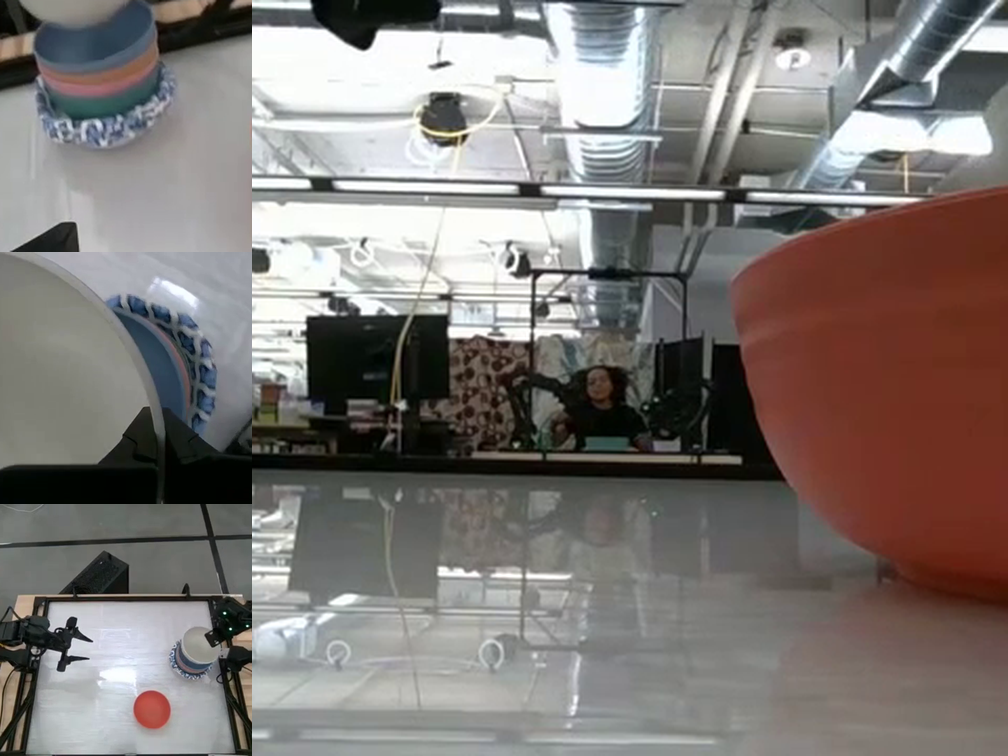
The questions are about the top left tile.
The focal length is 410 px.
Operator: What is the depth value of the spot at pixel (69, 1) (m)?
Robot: 0.44 metres
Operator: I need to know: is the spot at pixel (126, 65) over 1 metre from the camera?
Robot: nope
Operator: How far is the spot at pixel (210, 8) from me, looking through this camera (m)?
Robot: 0.72 metres
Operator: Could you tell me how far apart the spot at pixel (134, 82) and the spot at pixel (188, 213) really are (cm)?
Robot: 17 centimetres
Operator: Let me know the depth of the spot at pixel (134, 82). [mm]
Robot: 495 millimetres
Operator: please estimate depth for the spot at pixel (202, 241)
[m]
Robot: 0.42 metres
